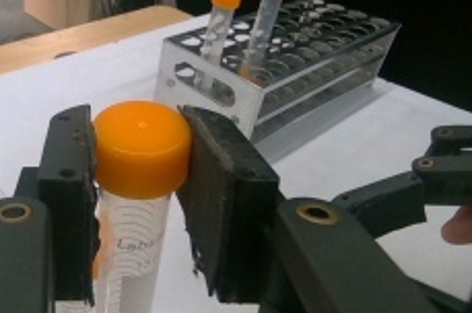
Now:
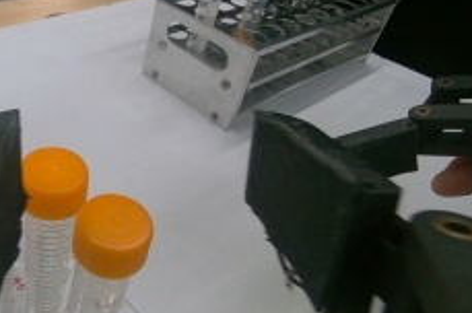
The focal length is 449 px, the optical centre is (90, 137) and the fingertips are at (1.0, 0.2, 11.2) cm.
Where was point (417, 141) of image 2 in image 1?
[423, 192]
